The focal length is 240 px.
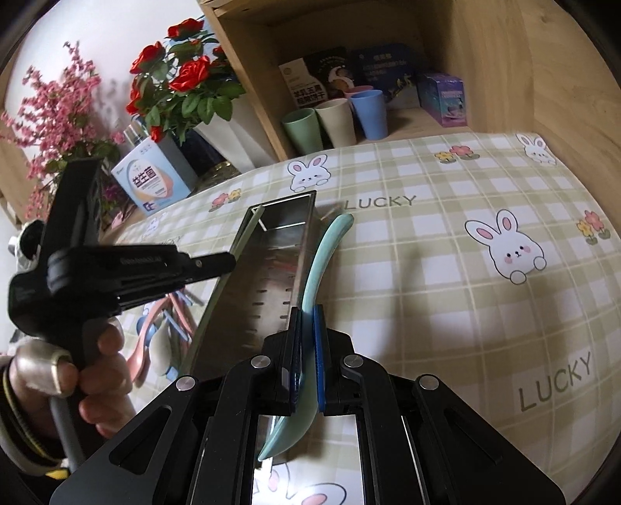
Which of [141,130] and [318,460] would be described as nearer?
[318,460]

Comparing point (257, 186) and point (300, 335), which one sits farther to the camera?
point (257, 186)

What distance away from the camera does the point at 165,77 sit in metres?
0.259

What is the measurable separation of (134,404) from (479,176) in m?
0.551

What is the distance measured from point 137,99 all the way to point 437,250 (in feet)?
1.757

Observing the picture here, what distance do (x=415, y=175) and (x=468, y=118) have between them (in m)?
0.284

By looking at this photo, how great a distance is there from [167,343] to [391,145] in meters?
0.455

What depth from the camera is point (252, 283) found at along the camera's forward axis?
0.271 meters

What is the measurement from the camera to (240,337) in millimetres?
222

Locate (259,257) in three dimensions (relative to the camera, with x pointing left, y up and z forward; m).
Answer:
(0.058, 0.000, 0.297)

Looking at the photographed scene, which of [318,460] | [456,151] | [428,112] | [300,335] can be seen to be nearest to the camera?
[300,335]

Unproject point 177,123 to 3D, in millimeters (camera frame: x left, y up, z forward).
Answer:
(271, 282, 394)

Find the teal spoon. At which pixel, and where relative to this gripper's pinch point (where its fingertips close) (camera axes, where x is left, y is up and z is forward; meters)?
(324, 253), offset (-0.009, 0.039, 0.001)

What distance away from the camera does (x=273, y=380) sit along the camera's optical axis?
0.072 metres

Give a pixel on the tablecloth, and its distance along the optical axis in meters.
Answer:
(446, 272), 0.192 meters

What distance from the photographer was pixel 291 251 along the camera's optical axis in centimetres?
28.4

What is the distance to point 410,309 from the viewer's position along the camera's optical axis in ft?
0.606

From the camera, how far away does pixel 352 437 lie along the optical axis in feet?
0.439

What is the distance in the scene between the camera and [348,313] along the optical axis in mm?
205
